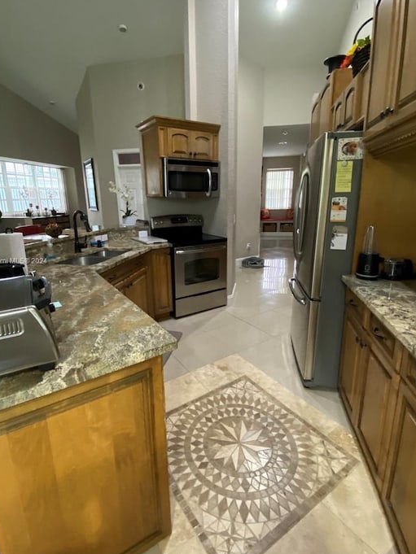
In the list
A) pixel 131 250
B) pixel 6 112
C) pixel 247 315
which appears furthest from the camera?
pixel 6 112

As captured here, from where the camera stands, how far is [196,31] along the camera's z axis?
10.4 feet

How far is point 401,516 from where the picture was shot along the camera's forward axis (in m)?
1.14

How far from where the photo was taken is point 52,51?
181 inches

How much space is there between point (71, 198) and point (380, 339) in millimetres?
9272

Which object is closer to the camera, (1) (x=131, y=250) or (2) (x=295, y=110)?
(1) (x=131, y=250)

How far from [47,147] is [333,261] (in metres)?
8.42

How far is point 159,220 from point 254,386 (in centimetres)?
206

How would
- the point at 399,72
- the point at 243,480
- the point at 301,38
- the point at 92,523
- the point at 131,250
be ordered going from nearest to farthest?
the point at 92,523
the point at 399,72
the point at 243,480
the point at 131,250
the point at 301,38

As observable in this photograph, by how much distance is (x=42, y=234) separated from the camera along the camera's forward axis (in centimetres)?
259

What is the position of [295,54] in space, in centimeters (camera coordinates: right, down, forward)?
(151, -387, 458)

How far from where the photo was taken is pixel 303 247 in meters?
2.07

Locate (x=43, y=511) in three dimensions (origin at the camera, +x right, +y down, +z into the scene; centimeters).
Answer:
(-51, 72, 88)

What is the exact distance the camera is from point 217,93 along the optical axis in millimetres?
3050

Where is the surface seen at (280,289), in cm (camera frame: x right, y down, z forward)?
(108, 17, 417)

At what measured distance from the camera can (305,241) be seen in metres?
2.01

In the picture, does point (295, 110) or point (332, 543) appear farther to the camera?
point (295, 110)

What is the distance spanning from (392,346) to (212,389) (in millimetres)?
1297

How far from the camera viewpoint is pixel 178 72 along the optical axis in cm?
445

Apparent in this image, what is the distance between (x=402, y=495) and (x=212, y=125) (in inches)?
129

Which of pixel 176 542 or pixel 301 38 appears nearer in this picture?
pixel 176 542

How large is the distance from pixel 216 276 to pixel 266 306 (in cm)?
77

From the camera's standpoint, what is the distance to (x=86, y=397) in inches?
34.3
